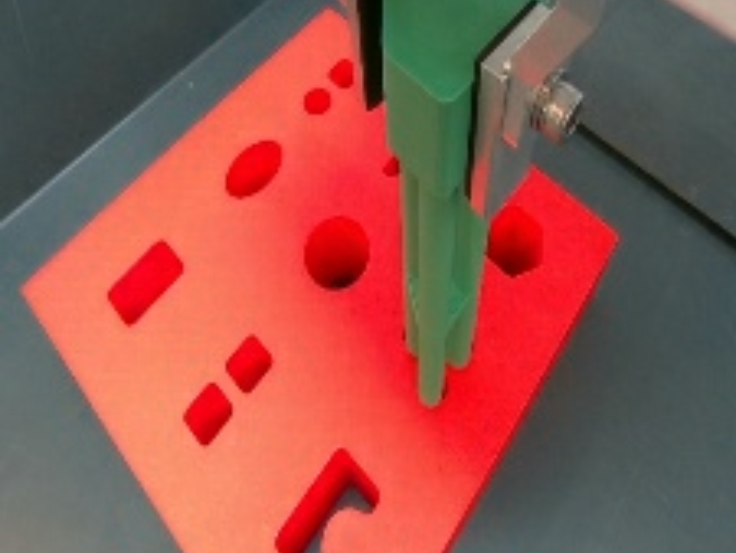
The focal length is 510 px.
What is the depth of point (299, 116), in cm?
31.7
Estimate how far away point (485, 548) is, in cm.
25.7
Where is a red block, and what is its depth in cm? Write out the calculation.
Location: (263, 387)
Opposite edges: (164, 154), (477, 493)
Apparent size = √((477 − 164)² + (493 − 154)²) = 461 px
Physical size ≈ 22.6 cm
Distance = focal length × physical size ÷ apparent size = 510 × 22.6 ÷ 461 = 25.0 cm
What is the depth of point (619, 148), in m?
0.36
